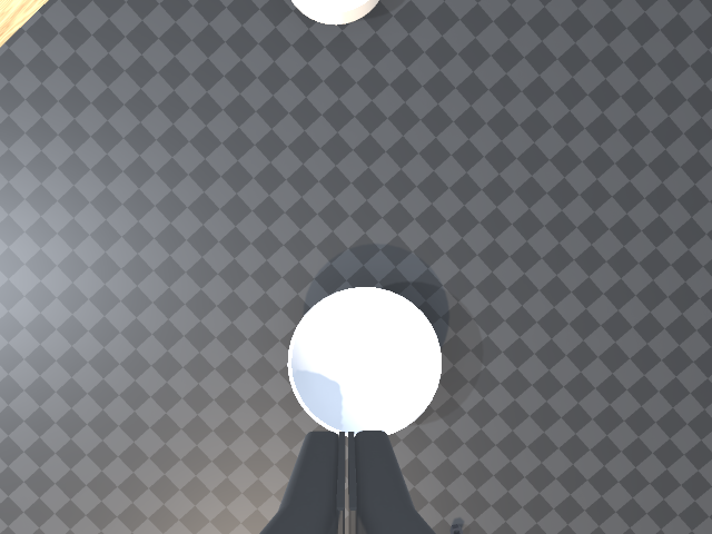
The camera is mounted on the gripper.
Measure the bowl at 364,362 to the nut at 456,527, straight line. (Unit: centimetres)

~17.3 cm

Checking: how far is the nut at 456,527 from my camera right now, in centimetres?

That's 35.2 cm.

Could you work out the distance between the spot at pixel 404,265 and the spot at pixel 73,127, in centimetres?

Best guess: 31.1 cm.

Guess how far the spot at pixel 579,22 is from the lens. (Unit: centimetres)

About 33.2 cm from the camera.

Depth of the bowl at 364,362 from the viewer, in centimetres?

Around 34.5 cm.

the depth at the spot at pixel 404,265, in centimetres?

34.4 cm.

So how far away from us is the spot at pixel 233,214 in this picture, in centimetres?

Roughly 34.2 cm.

